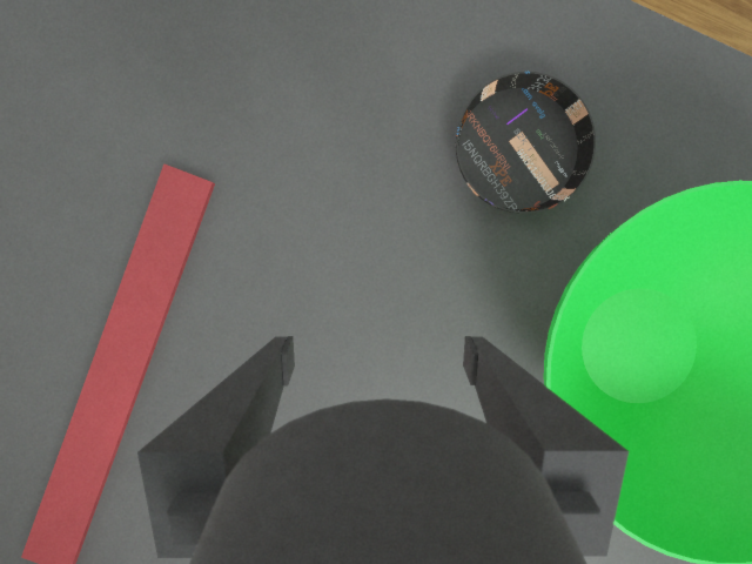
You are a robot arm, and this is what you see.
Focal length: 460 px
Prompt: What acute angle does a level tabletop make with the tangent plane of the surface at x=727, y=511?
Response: Approx. 60°

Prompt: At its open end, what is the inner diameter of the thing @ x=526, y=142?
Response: Approx. 79 millimetres

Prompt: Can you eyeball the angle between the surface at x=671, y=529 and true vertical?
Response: Approx. 25°

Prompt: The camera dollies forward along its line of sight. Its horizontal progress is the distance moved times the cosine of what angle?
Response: Approx. 88°

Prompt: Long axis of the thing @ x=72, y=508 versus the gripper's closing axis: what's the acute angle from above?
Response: Approx. 69°

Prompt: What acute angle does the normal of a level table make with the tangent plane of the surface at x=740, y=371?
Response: Approx. 40°

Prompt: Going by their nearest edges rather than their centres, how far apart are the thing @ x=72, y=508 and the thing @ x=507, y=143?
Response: Approx. 146 millimetres

